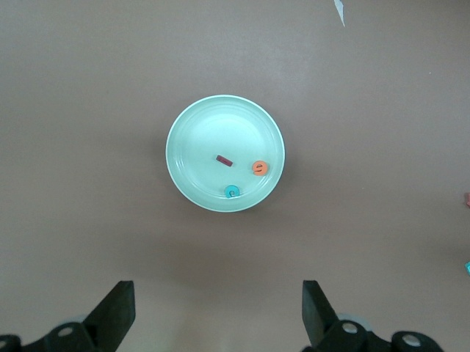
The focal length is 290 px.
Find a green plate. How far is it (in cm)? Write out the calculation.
Pixel: (228, 128)
Edge pixels: (166, 153), (284, 153)
Span in pixels = 284 - 166 = 118 px
Real span ≈ 19.6 cm
Distance = focal length * real span / span in pixels = 290 * 19.6 / 118 = 48.2 cm
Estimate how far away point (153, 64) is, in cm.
46.0
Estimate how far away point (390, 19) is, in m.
0.434
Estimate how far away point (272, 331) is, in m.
0.593
